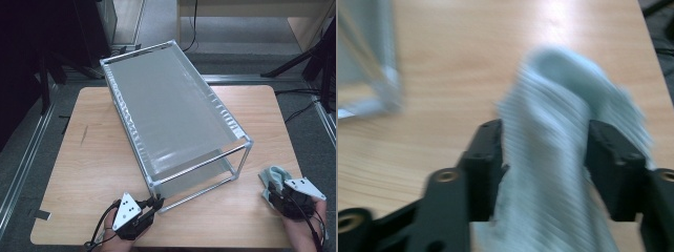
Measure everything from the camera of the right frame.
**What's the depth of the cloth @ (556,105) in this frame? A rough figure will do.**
0.10 m.

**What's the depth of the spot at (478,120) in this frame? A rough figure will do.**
0.16 m.

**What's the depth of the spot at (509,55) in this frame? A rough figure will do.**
0.20 m.

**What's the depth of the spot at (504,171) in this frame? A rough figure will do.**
0.11 m.

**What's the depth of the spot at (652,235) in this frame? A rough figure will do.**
0.06 m.

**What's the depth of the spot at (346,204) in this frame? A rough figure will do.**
0.13 m.

